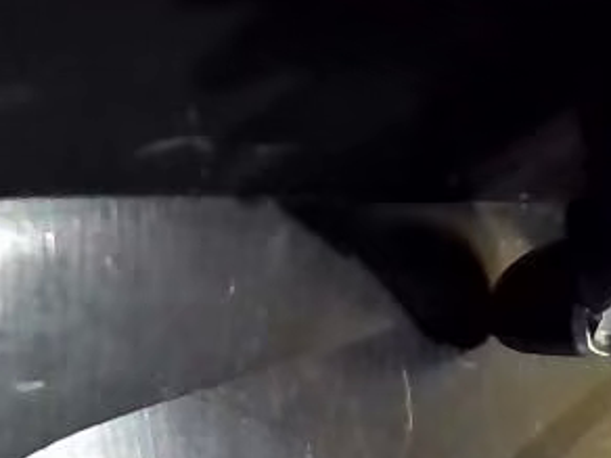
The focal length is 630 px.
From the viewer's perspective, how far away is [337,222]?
0.086 metres

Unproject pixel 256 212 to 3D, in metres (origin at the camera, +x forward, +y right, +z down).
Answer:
(0.080, -0.006, -0.002)

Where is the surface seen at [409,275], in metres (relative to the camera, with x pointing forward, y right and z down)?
(0.092, 0.015, 0.007)

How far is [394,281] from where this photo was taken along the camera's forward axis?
91mm

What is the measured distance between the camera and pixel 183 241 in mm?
74

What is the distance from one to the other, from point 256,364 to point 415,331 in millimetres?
28

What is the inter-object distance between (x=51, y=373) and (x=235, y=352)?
0.069ft

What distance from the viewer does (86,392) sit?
6.5 centimetres

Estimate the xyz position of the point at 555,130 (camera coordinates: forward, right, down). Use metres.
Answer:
(0.078, 0.030, -0.012)

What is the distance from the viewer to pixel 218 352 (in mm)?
75

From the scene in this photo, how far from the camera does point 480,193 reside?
0.091 meters

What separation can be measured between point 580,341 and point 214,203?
57 mm

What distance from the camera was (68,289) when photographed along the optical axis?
0.066 m

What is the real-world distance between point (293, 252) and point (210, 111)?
2.2cm

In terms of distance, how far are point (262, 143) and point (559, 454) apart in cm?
8.9

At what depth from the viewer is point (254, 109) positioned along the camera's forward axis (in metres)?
0.069

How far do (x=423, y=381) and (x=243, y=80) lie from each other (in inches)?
2.12

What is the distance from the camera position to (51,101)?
0.197 feet
